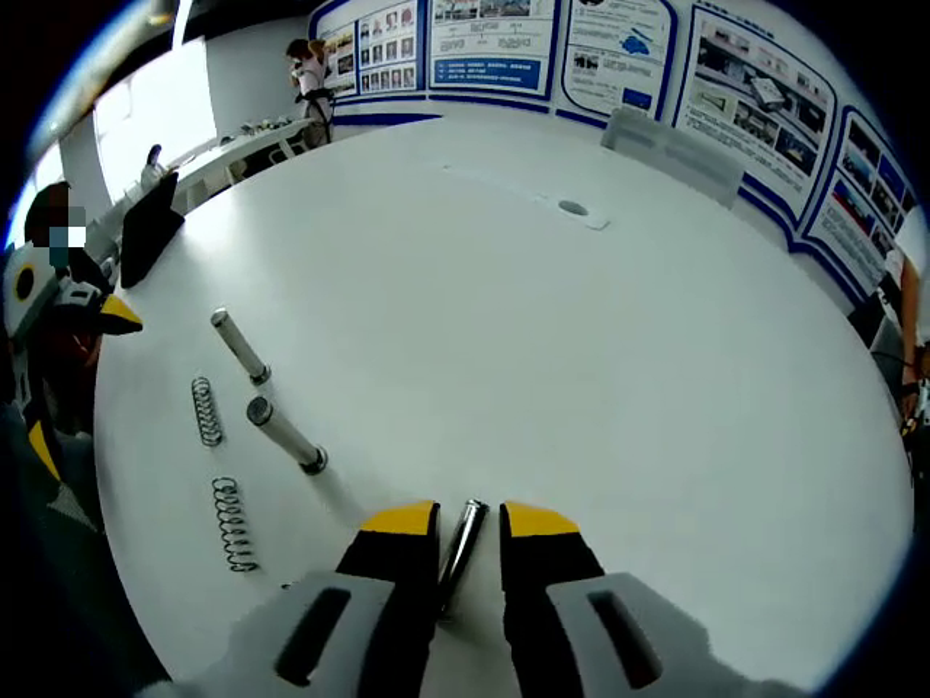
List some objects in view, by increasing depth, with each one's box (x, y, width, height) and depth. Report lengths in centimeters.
metal cylinder rod: [247, 397, 81, 79]; 9.6 cm
metal cylinder rod: [439, 499, 49, 120]; 11.8 cm
metal cylinder rod: [211, 308, 59, 77]; 16.5 cm
grey chair: [602, 109, 142, 99]; 62.1 cm
grey chair: [269, 134, 39, 30]; 148.0 cm

